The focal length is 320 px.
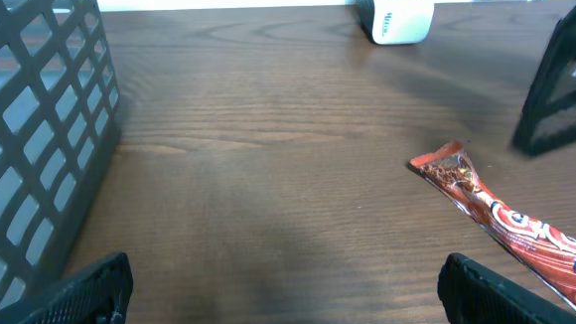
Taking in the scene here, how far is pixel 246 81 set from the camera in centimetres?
39.2

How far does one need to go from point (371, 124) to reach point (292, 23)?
253mm

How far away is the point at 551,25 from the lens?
540 millimetres

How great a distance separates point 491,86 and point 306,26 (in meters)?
0.27

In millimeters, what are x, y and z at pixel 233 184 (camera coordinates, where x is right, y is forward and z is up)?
(-48, 283, -19)

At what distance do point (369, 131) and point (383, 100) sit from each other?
2.39 inches

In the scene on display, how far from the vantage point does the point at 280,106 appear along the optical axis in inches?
14.21

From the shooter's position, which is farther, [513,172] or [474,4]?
[474,4]

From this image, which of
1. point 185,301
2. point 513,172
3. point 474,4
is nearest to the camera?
point 185,301

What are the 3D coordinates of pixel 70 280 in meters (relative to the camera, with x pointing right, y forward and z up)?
(-0.051, 0.074, -0.028)

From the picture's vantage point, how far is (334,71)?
1.363ft

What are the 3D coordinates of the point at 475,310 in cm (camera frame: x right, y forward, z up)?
(4.7, 8.1, -3.7)

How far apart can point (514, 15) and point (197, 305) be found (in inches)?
26.48

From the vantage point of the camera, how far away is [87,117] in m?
0.23

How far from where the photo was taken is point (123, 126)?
1.075ft

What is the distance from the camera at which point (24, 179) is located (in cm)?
16.5

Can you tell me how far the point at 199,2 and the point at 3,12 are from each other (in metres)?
0.44

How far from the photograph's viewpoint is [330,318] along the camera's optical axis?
8.34 inches

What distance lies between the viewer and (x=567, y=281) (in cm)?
22.6

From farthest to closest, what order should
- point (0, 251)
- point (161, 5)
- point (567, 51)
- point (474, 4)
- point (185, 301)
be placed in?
point (474, 4), point (161, 5), point (185, 301), point (567, 51), point (0, 251)

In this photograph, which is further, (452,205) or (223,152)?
(223,152)

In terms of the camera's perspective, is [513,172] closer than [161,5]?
Yes

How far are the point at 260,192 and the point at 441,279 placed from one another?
19.5 cm
